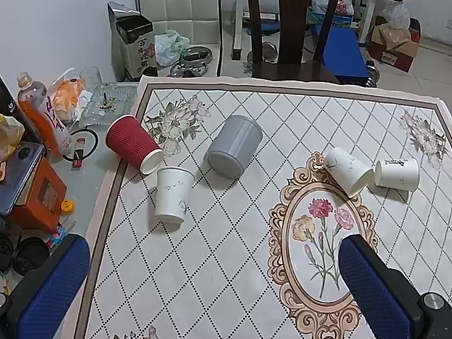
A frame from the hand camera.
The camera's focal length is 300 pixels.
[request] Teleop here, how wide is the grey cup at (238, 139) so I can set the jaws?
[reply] 3.2 inches
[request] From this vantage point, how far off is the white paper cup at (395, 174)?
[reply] 20.9 inches
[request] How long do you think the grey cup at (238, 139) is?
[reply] 4.8 inches
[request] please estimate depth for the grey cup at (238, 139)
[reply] 22.6 inches
